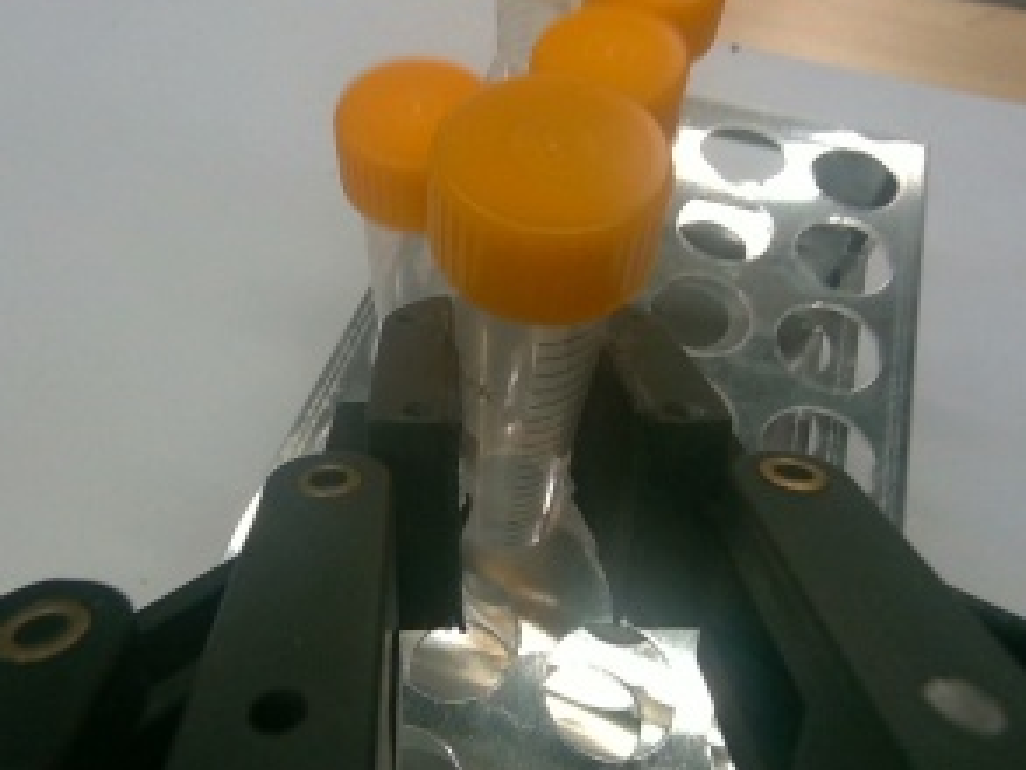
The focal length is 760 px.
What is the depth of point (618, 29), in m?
0.089
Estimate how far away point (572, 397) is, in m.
0.085
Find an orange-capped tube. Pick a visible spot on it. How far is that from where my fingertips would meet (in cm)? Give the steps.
Where the fingertips would meet: at (521, 415), depth ~ 11.2 cm
Orange-capped tube: at (614, 47), depth ~ 8.8 cm
Ahead = object depth - fingertip depth = 8.8 - 11.2 = -2.4 cm
Right of the fingertips ~ 0.9 cm
Down from the fingertips ~ -4.4 cm
Total distance = sqrt(ahead**2 + right**2 + down**2) = sqrt((-2.4)**2 + 0.9**2 + (-4.4)**2) = 5.1 cm
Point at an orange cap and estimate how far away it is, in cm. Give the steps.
Location: (551, 169)
Edge pixels: (522, 321), (571, 77)
Size in pixels = sqrt((571 - 522)**2 + (321 - 77)**2) = 249 px
Real size ~ 2.0 cm
Depth = focal length * real size / size in pixels = 760 * 2.0 / 249 = 6.1 cm
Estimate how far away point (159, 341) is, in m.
0.230
